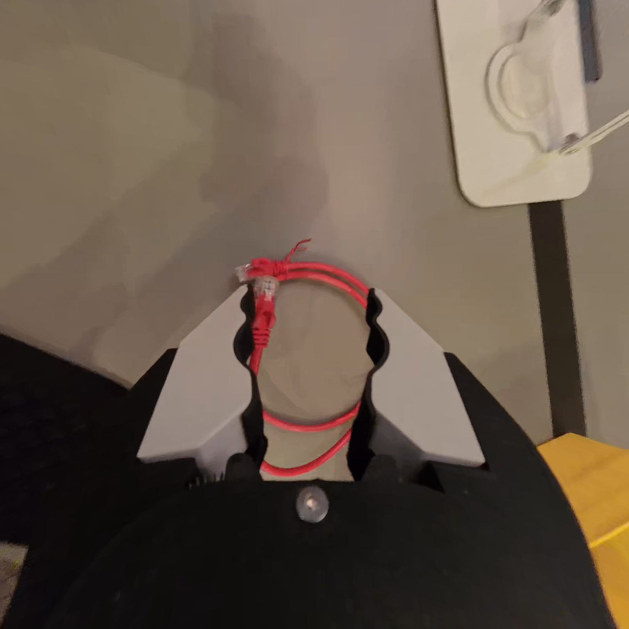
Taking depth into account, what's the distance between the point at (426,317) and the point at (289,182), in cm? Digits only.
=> 18.2
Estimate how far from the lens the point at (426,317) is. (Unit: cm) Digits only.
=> 27.5
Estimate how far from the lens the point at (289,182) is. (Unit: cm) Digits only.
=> 24.2
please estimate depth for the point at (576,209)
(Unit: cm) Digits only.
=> 31.0
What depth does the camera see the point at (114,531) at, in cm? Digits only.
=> 4.8
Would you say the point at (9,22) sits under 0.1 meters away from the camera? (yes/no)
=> no
